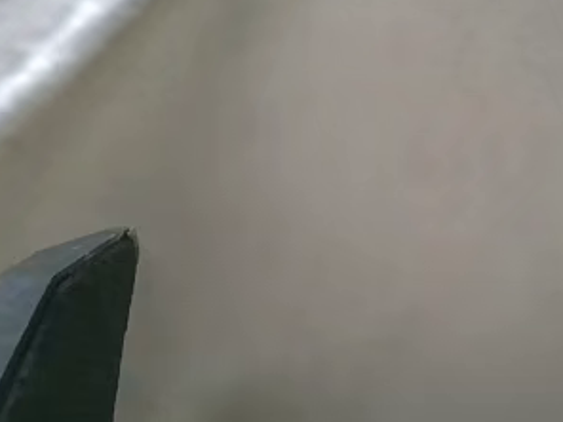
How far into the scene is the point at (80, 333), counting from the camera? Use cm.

about 7.9 cm

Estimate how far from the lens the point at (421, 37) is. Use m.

about 0.142 m

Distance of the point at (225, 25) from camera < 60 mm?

no

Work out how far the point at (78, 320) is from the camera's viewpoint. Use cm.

about 7.8 cm

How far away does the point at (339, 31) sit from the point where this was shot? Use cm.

about 14.7 cm

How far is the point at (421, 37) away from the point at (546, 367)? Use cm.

about 7.0 cm

